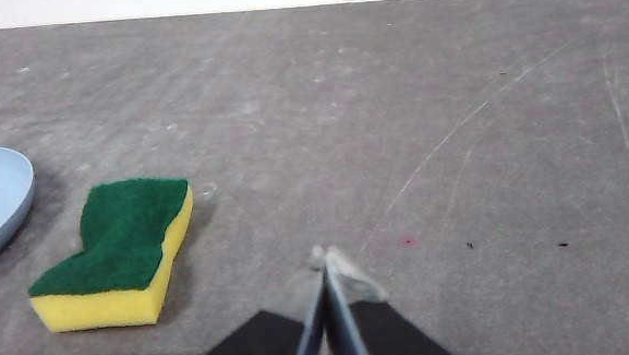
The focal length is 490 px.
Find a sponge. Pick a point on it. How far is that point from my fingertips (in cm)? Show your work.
Where the fingertips would meet: at (325, 263), depth ≈ 13.4 cm
Sponge: at (110, 285), depth ≈ 26.2 cm
Ahead = object depth − fingertip depth = 26.2 − 13.4 = 12.8 cm
Right of the fingertips ≈ -11.4 cm
Down from the fingertips ≈ 3.6 cm
Straight-line distance = √(ahead² + right² + down²) = √(12.8² + (-11.4)² + 3.6²) = 17.5 cm
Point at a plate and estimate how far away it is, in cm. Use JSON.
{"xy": [1, 173], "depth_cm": 40.3}
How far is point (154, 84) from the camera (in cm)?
56.9
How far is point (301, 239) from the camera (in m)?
0.322
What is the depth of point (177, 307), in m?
0.286
